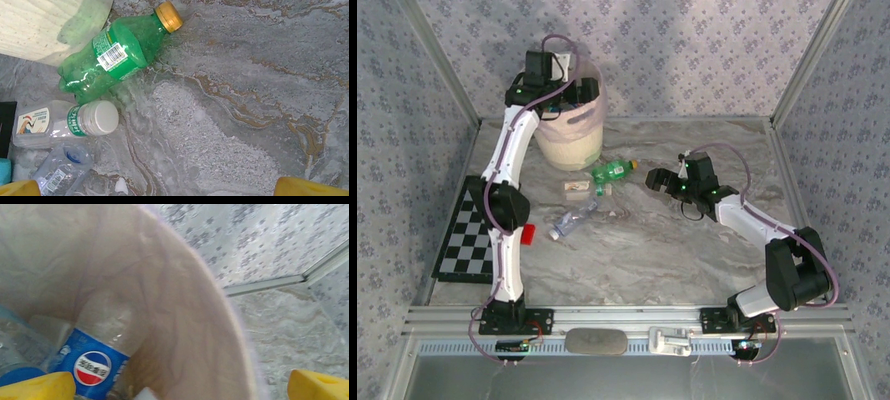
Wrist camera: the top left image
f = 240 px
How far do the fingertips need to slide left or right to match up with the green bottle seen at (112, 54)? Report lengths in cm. Just about 4.5 cm to the left.
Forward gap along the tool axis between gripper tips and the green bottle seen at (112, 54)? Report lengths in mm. About 176 mm, forward only.
